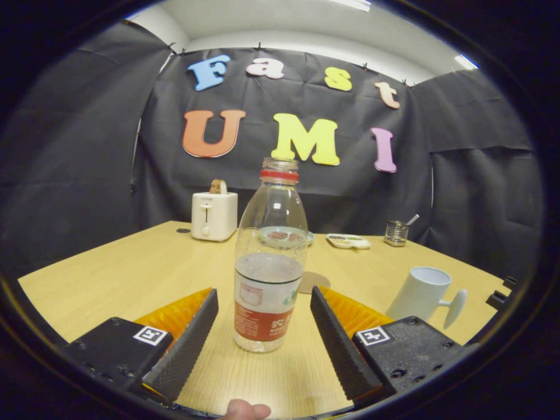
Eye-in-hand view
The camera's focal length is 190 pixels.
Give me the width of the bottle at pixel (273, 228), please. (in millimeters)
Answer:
Around 58 millimeters across.
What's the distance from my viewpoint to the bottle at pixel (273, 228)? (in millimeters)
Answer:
It's 143 millimeters away.
